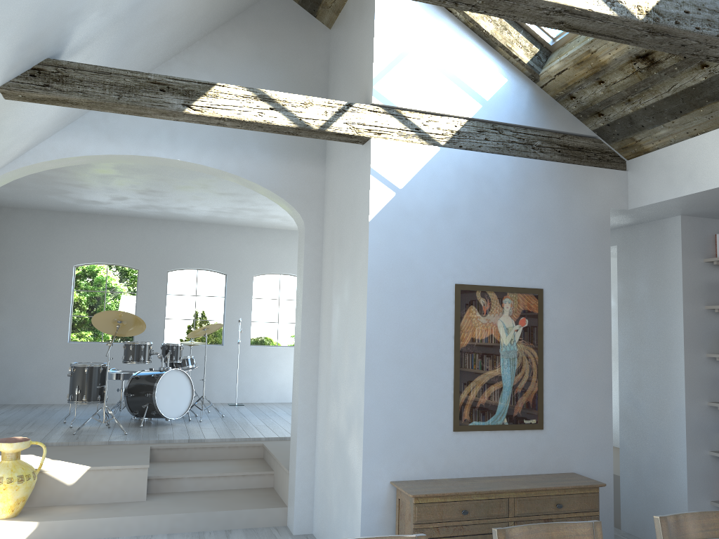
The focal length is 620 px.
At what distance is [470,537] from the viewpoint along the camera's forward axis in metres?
4.01

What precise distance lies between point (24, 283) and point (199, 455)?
4.71 meters

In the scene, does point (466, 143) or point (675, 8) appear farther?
point (466, 143)

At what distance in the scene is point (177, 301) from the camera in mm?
10177

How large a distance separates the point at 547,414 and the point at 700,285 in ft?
5.98

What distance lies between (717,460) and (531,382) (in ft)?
6.13

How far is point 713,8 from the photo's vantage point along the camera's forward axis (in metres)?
2.86

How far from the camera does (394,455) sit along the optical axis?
425 cm

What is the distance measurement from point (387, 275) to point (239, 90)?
1.60 m

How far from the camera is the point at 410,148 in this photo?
14.7 feet

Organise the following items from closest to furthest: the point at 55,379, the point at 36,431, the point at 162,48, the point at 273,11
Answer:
the point at 162,48
the point at 273,11
the point at 36,431
the point at 55,379

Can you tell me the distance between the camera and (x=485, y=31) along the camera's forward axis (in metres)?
4.67

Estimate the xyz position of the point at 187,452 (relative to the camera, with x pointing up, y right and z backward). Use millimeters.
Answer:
(-1935, -1824, -6589)

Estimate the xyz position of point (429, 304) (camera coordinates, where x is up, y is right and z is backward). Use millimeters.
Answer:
(-247, 497, -4430)

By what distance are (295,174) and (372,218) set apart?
143 cm

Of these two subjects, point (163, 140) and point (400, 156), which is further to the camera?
point (163, 140)

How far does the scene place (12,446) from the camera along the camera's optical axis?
4.96 m

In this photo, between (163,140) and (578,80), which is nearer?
(578,80)

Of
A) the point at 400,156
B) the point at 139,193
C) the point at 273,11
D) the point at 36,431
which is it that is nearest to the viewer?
the point at 400,156

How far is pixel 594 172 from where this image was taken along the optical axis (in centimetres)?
498

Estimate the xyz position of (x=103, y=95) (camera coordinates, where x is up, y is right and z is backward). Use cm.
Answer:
(108, -160, -389)

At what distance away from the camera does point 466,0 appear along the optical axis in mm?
2584

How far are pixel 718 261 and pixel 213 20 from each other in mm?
4652
